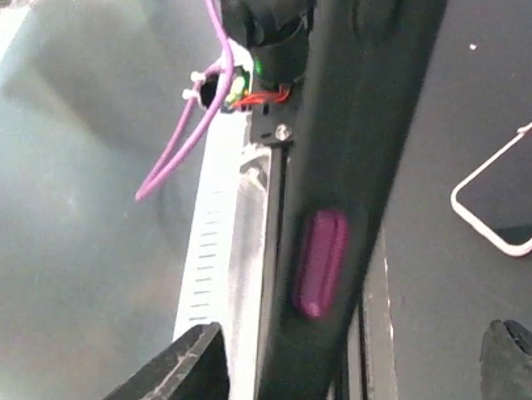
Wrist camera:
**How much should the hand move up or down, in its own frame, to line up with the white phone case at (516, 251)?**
Down 0.149 metres

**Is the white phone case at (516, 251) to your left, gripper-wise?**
No

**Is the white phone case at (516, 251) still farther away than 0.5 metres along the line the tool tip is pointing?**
No

